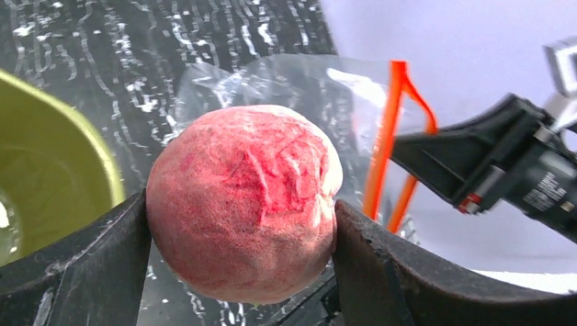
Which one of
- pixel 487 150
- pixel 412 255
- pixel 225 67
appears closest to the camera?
pixel 412 255

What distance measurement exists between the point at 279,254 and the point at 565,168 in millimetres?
305

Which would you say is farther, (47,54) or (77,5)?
(77,5)

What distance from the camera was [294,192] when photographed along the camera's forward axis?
11.0cm

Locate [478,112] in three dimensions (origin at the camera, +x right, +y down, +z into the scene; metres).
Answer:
(0.362, -0.098, 0.801)

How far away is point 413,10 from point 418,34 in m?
0.049

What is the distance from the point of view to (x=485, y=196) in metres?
0.345

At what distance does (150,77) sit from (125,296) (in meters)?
0.419

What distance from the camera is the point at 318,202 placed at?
11.4 cm

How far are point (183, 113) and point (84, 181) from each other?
0.870 ft

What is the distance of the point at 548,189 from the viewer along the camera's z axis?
13.01 inches

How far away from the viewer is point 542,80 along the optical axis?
0.733 meters

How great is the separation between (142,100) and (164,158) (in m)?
0.377

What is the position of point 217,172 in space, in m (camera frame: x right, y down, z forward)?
(-0.020, 0.003, 0.110)

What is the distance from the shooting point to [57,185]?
264mm

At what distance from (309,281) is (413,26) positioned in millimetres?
809

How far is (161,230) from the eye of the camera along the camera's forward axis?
115mm

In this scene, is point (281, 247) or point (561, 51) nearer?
point (281, 247)

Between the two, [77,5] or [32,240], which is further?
[77,5]

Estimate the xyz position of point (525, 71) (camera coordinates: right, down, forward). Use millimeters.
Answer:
(417, -164, 743)

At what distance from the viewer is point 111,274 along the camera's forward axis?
96mm

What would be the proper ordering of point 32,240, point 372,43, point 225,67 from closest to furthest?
point 32,240, point 225,67, point 372,43

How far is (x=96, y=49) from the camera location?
1.406 ft
